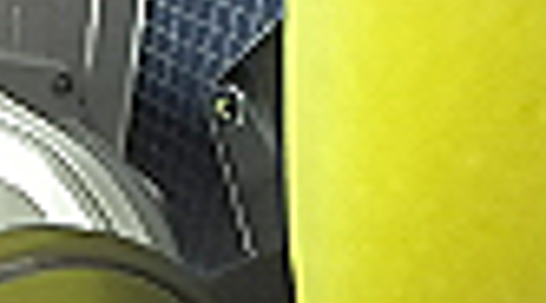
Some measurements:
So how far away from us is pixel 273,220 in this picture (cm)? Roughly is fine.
69

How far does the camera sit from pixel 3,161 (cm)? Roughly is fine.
87

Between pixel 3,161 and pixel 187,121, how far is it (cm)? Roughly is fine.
41

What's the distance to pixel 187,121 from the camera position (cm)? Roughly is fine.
122

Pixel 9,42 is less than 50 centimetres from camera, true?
No

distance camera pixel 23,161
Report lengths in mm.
841

